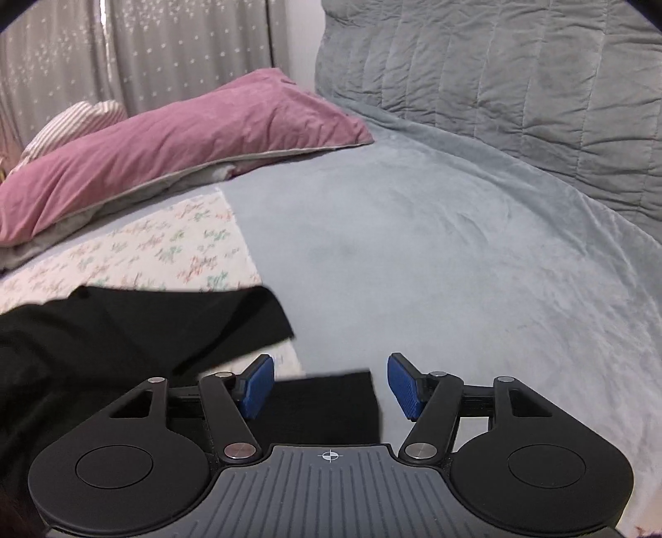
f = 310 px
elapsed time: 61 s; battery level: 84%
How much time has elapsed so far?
The elapsed time is 61 seconds.

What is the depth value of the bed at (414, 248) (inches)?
~15.1 inches

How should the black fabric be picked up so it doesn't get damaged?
Grip a fold gently, without yanking

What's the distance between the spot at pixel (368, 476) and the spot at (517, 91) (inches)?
~26.3 inches

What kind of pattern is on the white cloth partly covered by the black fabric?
A small floral print

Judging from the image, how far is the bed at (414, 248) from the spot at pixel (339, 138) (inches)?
~17.9 inches

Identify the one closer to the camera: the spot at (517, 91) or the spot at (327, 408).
the spot at (327, 408)

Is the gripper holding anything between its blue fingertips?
No, nothing is held between them

